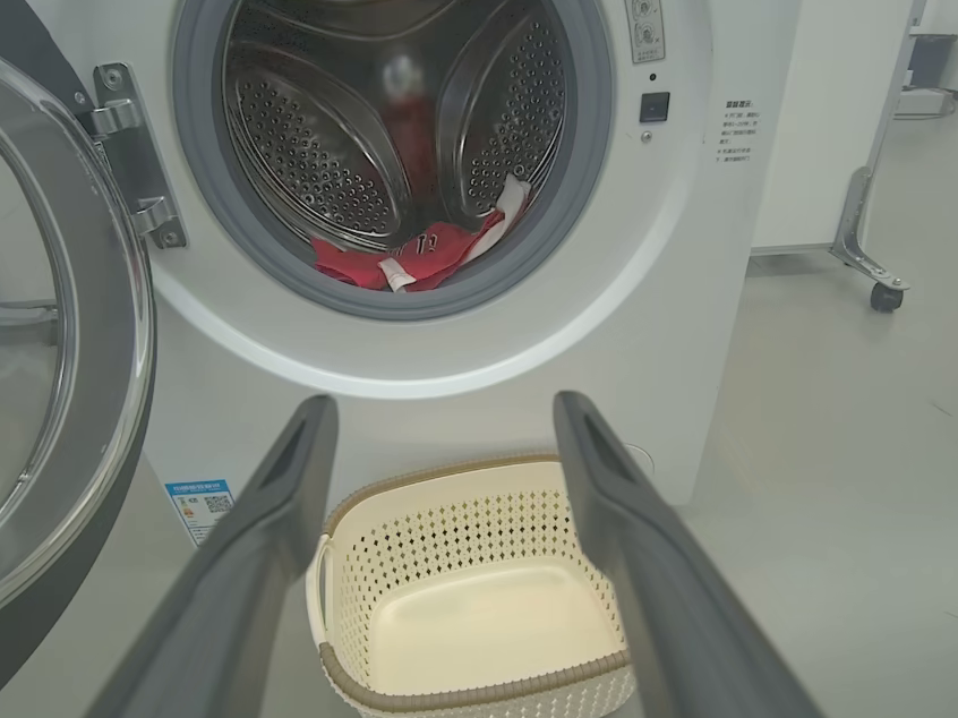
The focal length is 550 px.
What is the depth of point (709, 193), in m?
0.372
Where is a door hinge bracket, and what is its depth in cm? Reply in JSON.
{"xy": [114, 120], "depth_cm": 35.9}
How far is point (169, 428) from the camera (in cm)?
49.3
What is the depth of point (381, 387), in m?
0.468
